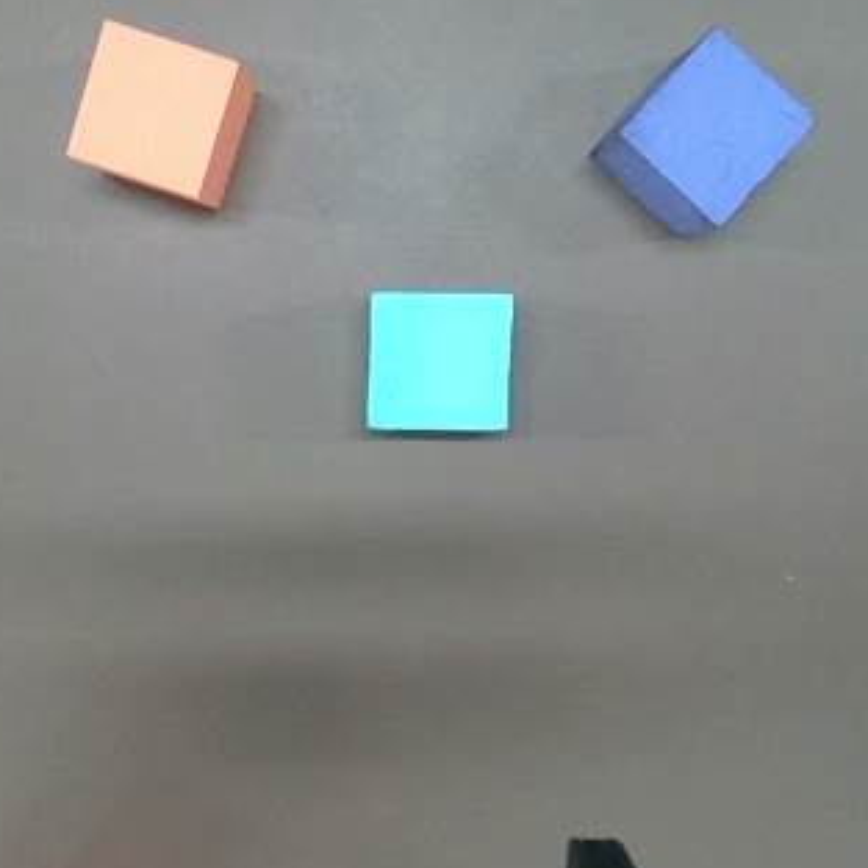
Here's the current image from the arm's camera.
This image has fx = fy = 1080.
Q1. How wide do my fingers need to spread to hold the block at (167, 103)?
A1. 2.8 inches.

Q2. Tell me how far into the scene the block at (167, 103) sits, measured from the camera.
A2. 17.7 inches.

